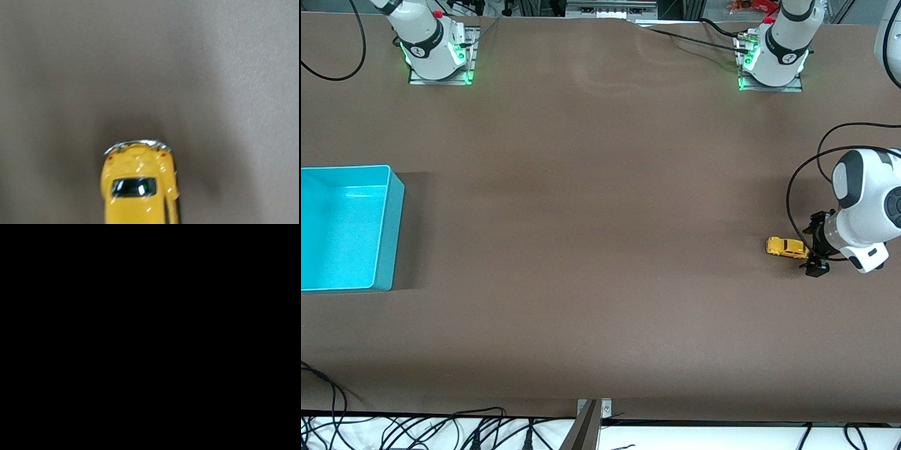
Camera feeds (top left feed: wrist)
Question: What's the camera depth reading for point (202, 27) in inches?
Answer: 8.1 inches.

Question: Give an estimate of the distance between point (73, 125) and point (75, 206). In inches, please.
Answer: 2.2 inches.

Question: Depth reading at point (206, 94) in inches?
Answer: 8.2 inches.

